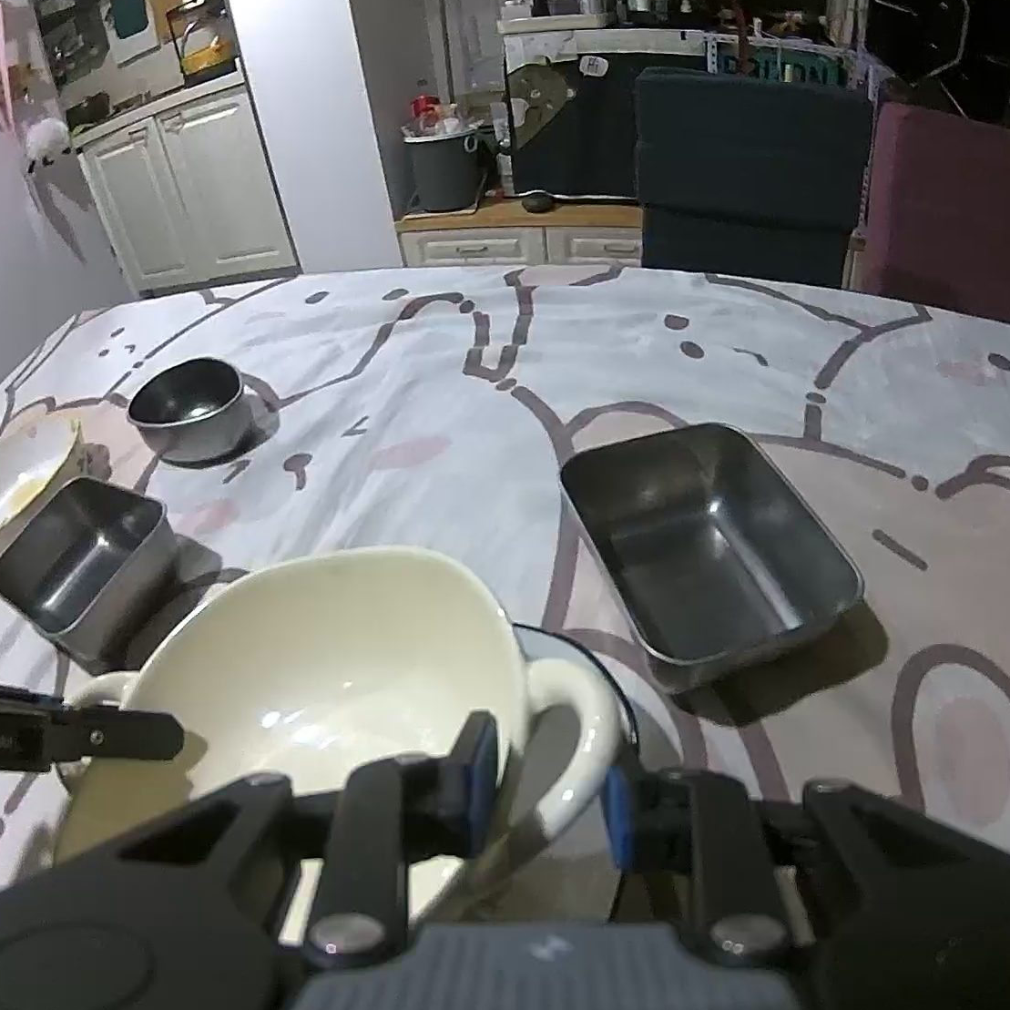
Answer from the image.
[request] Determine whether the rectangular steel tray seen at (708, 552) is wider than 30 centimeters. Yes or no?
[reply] no
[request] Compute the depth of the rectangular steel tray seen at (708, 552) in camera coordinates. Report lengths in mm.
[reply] 344 millimeters
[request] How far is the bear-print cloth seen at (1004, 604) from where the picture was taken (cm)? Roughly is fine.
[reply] 30 centimeters
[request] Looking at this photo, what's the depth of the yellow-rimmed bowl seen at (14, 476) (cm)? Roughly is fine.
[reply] 45 centimeters
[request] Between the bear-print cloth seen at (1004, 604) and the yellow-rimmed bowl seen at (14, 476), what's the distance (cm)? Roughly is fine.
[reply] 74 centimeters
